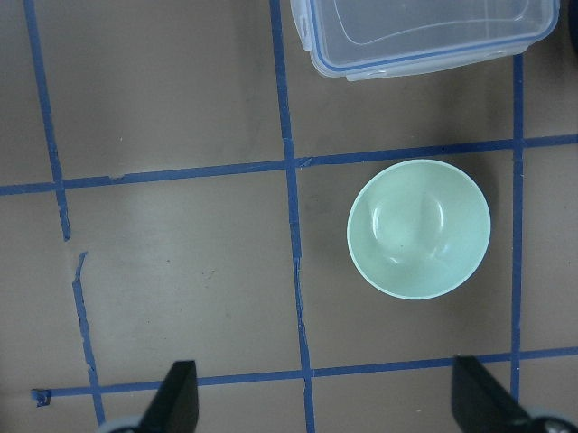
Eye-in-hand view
fingertip offset to the green bowl @ (x=418, y=225): Right by 123 millimeters, up by 17 millimeters, forward by 292 millimeters
